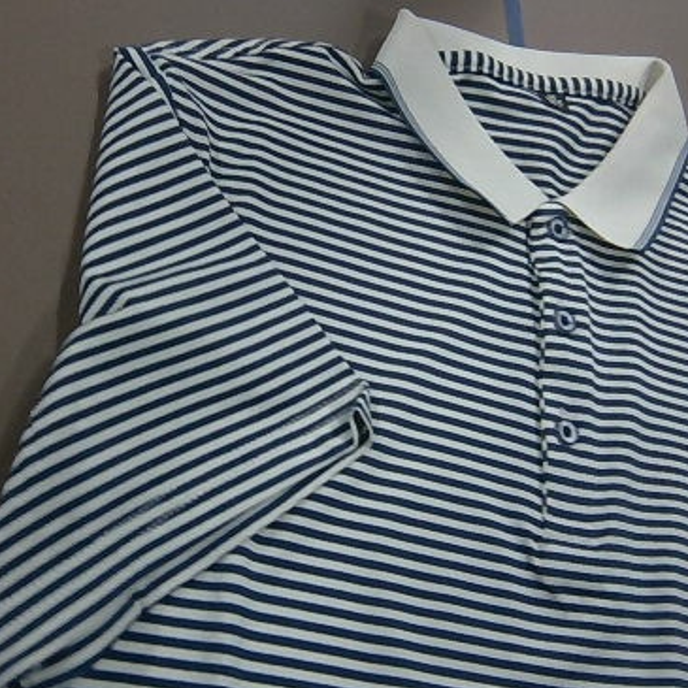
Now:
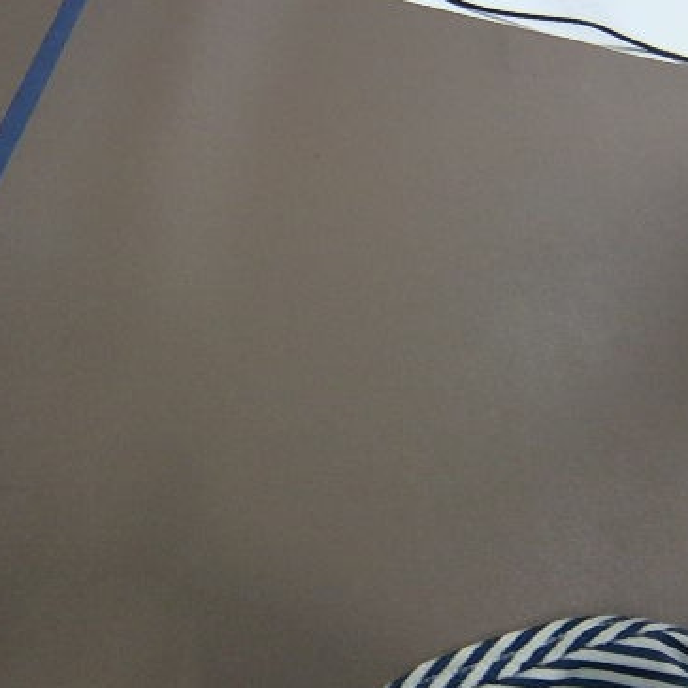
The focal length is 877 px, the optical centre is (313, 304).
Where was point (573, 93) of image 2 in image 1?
out of view
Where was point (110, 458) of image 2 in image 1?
out of view
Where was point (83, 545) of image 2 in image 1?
out of view
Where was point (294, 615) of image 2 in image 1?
out of view
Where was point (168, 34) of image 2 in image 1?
out of view
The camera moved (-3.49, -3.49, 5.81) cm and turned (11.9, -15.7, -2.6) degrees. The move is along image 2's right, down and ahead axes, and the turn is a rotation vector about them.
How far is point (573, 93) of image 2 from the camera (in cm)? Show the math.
Same point in image 1: out of view, so can't triangulate
Estimated depth ≈ 41.5 cm
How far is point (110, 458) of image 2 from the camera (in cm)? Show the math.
Same point in image 1: out of view, so can't triangulate
Estimated depth ≈ 27.8 cm
